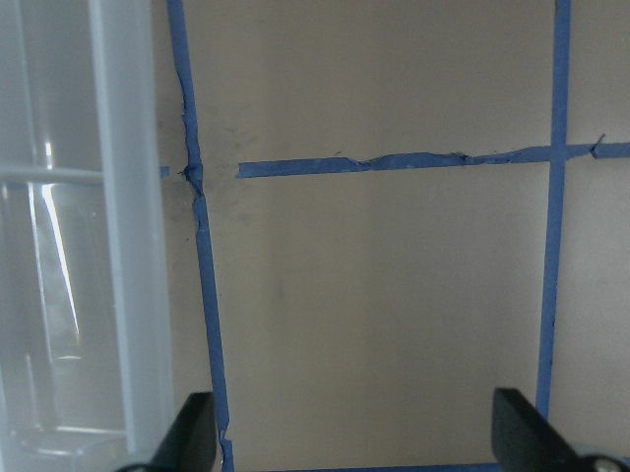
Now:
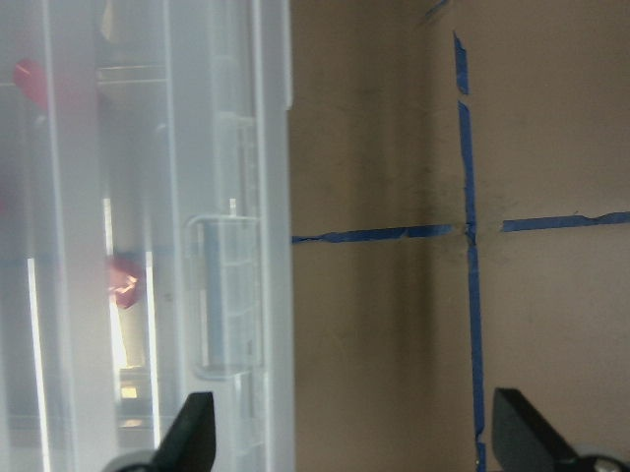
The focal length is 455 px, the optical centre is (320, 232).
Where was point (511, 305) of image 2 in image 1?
[255, 275]
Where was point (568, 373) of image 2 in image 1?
[332, 361]
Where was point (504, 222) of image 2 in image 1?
[240, 165]
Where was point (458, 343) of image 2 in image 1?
[189, 322]
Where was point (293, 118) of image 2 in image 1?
out of view
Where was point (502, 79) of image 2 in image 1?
out of view
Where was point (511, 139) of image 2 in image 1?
[244, 45]
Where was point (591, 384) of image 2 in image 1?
[362, 376]
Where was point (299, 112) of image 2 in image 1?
out of view
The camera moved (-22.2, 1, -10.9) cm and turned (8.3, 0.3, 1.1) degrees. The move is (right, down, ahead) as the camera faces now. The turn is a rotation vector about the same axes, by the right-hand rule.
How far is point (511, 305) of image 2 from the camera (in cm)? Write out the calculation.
In image 1: (255, 275)
Lens distortion: small
Corrected for the turn = (255, 275) rotated by (-8.3, -0.3, -1.1) degrees = (252, 344)
Parallax in x = 252 - 511 = -259 px
Pixels from centre = 252 - 320 = -68 px
Depth = (focal length · move right - pixels from centre · move ahead) / parallax = (455 · (-22.2) - (-68) · (-10.9)) / (-259) = (-10101 - 741.2) / (-259) = -10842.2 / (-259) = 41.9 cm
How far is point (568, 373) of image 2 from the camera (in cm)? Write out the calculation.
In image 1: (332, 361)
Lens distortion: small
Corrected for the turn = (332, 361) rotated by (-8.3, -0.3, -1.1) degrees = (333, 436)
Parallax in x = 333 - 568 = -235 px
Pixels from centre = 333 - 320 = 13 px
Depth = (focal length · move right - pixels from centre · move ahead) / parallax = (455 · (-22.2) - 13 · (-10.9)) / (-235) = (-10101 - (-141.7)) / (-235) = -9959.3 / (-235) = 42.4 cm
